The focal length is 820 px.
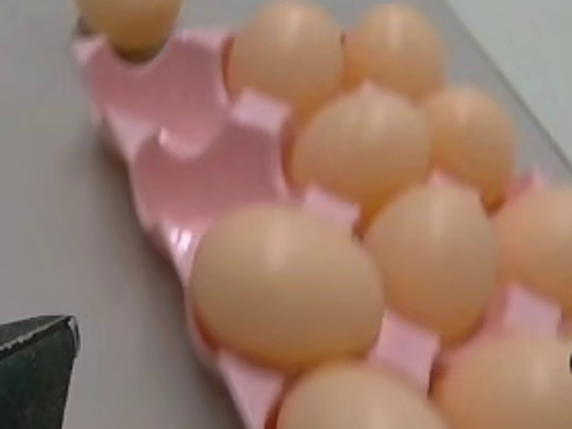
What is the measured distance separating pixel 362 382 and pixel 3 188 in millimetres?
131

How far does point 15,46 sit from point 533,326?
202 millimetres

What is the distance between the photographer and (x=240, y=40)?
283mm

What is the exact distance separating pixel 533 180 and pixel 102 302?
0.146 meters

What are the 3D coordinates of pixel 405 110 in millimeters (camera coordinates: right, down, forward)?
(37, -32, 256)

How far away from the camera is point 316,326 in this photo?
0.638 ft

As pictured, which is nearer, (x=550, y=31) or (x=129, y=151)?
(x=129, y=151)

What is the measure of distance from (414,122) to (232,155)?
0.056m

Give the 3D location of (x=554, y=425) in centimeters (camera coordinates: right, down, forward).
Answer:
(6.6, 5.2, 19.7)

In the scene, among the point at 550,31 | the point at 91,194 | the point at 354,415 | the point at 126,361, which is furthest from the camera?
the point at 550,31

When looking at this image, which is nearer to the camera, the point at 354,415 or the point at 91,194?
the point at 354,415

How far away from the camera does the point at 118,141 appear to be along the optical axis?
237 millimetres

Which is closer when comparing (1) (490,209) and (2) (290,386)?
(2) (290,386)

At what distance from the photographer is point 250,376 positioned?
0.193 m

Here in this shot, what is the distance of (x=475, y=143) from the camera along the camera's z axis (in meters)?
0.268

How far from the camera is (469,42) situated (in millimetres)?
399

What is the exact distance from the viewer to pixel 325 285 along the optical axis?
19.6 centimetres

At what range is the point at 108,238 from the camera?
24.9 centimetres

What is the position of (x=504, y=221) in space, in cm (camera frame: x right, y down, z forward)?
(6.7, 0.3, 25.4)

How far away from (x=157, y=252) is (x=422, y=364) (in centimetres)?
9.1

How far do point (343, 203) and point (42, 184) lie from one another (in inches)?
3.70

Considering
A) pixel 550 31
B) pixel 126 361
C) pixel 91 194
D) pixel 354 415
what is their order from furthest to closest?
pixel 550 31 > pixel 91 194 > pixel 126 361 > pixel 354 415

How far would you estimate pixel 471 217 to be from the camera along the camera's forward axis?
0.756 ft
